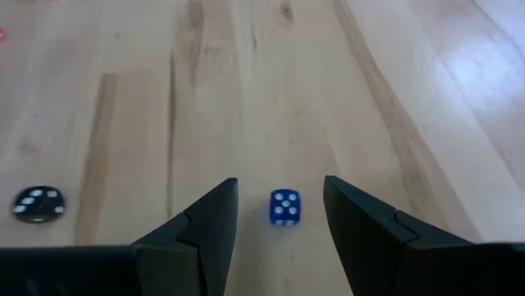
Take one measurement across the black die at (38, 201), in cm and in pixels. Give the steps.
True span ≈ 1.6 cm
Endpoints: (38, 186), (38, 223)
Span in pixels = 223 − 186 = 37 px
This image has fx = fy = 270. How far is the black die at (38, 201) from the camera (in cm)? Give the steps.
Depth = focal length × true span ÷ span in pixels = 270 × 1.6 ÷ 37 = 11.7 cm
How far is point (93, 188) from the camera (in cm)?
13.3
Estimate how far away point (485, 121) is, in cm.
15.2
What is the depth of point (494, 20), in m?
0.19
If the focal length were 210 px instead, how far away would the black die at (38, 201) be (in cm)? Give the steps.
Depth = focal length × true span ÷ span in pixels = 210 × 1.6 ÷ 37 = 9.1 cm
